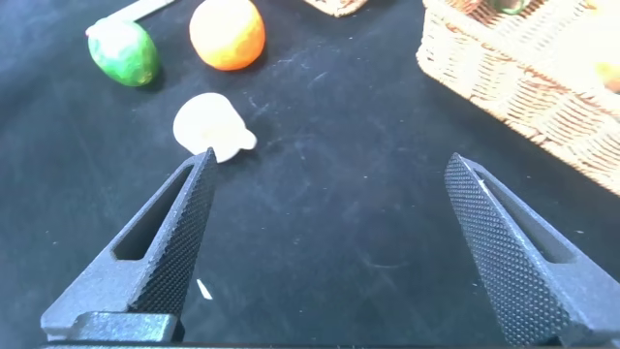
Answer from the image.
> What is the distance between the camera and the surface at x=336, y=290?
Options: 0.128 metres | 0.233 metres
0.233 metres
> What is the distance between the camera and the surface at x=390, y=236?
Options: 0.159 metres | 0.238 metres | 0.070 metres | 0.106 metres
0.238 metres
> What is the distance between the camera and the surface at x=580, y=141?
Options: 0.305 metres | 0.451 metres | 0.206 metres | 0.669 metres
0.206 metres
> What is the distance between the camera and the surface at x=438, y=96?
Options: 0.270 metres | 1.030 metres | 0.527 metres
0.270 metres
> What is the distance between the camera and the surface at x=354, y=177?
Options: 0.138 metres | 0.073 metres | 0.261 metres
0.261 metres
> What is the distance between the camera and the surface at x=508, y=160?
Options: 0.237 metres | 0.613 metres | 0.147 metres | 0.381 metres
0.237 metres
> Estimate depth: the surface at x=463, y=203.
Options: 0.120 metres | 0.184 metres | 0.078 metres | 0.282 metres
0.120 metres
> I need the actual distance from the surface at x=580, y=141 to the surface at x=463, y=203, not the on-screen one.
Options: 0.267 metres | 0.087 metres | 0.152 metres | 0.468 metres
0.152 metres
